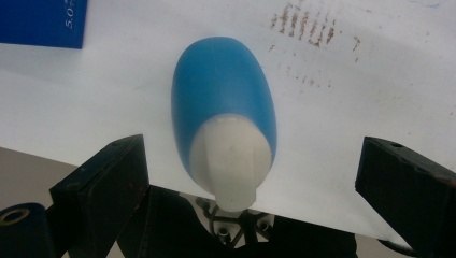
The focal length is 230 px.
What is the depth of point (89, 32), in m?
0.242
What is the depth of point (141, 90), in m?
0.265
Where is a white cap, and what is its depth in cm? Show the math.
Position in the image: (230, 151)
Edges: (203, 187), (260, 131)
Apparent size = sqrt((260 - 203)^2 + (187 - 131)^2) = 80 px
True size ≈ 3.1 cm
Distance = focal length * true size / apparent size = 230 * 3.1 / 80 = 8.9 cm
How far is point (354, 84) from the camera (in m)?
0.305
